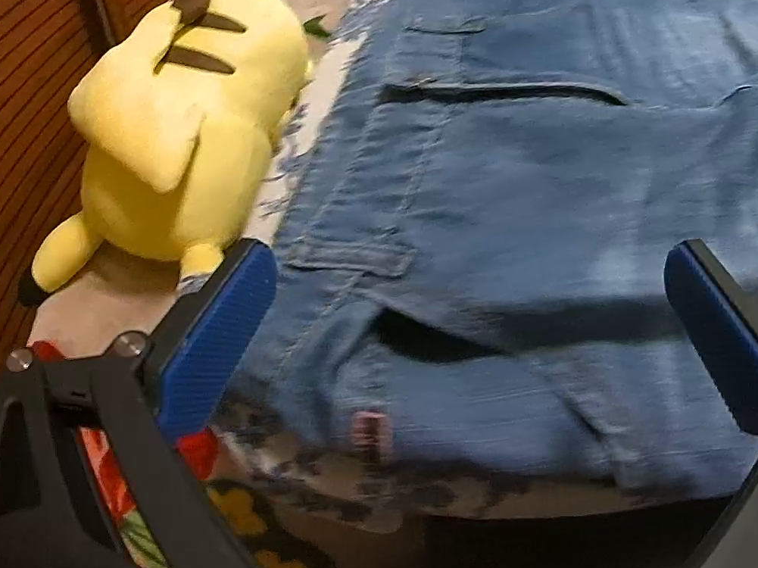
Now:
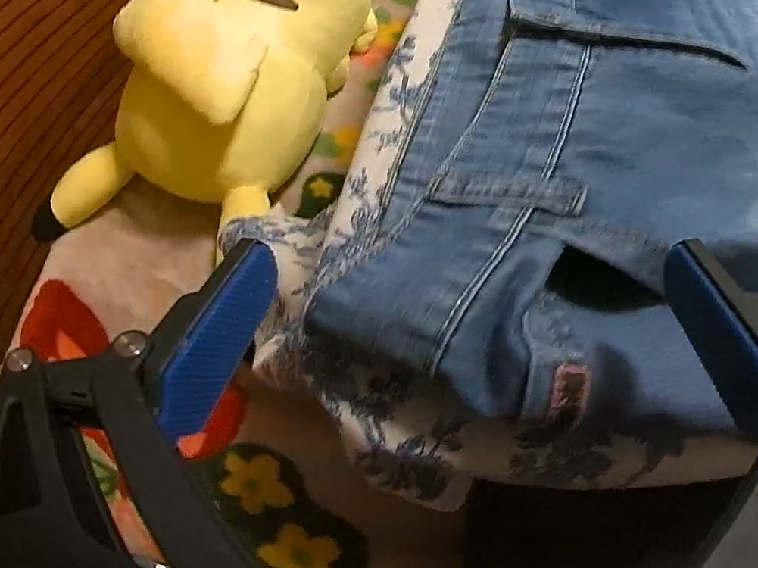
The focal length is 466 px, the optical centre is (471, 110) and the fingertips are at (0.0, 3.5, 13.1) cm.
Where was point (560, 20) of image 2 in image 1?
[428, 77]
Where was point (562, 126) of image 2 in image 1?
[408, 188]
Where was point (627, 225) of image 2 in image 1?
[445, 284]
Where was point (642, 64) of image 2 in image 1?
[497, 116]
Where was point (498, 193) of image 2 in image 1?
[337, 258]
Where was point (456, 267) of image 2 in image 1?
[291, 325]
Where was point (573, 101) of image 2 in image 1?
[422, 163]
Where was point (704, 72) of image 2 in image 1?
[568, 114]
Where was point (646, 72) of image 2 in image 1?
[501, 123]
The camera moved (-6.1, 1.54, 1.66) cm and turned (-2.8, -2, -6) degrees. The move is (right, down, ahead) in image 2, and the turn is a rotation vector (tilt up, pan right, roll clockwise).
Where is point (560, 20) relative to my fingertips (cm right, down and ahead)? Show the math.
Match in image 1: (428, 77)
Lens distortion: small
With the camera's turn undone = (428, 77) rotated by (2.8, 2, 6) degrees = (449, 51)
Disparity in x = 449 - 560 = -111 px
Pixels from centre = 449 - 471 = -22 px
Depth = (focal length * move right - pixels from centre * move ahead) / disparity = (466 * (-6.1) - (-22) * 1.66) / (-111) = (-2842.6 - (-36.52)) / (-111) = -2806.08 / (-111) = 25.3 cm
Right of the camera: about 5.0 cm
Down from the camera: about -5.0 cm
From the fingertips = (right, down, depth) - fingertips = (5.0, -5.0, 25.3) - (0.0, 3.5, 13.1) = (5.0, -8.5, 12.2) cm
Between the fingers? no
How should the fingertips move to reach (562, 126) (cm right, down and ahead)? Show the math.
Match in image 1: (408, 188)
Lens distortion: small
With the camera's turn undone = (408, 188) rotated by (2.8, 2, 6) degrees = (418, 158)
Disparity in x = 418 - 562 = -144 px
Pixels from centre = 418 - 471 = -53 px
Depth = (focal length * move right - pixels from centre * move ahead) / disparity = (466 * (-6.1) - (-53) * 1.66) / (-144) = (-2842.6 - (-87.98)) / (-144) = -2754.62 / (-144) = 19.1 cm
Right of the camera = (x - centre x) * depth / focal length = (562 - 471) * 19.1 / 466 = 3.7 cm
Down from the camera = (y - centre y) * depth / focal length = (126 - 110) * 19.1 / 466 = 0.7 cm
From the fingertips = (right, down, depth) - fingertips = (3.7, 0.7, 19.1) - (0.0, 3.5, 13.1) = (3.7, -2.8, 6.0) cm
Between the fingers? no
